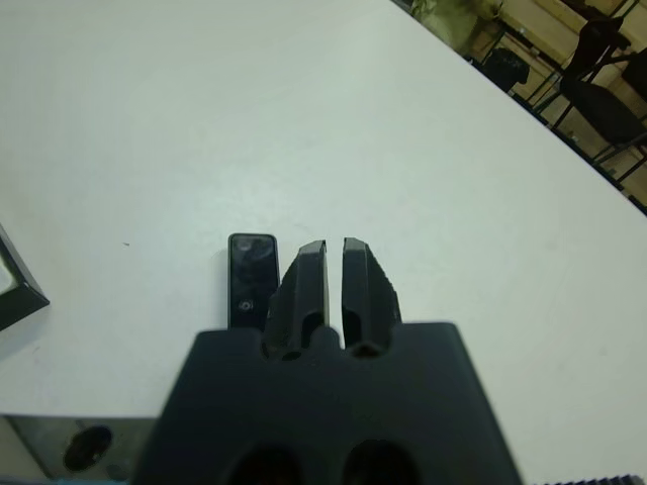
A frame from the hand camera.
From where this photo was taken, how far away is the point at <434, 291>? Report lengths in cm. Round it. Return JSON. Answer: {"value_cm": 21}
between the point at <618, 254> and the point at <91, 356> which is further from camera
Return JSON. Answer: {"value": "point at <618, 254>"}
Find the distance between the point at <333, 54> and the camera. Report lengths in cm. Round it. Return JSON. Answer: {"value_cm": 32}
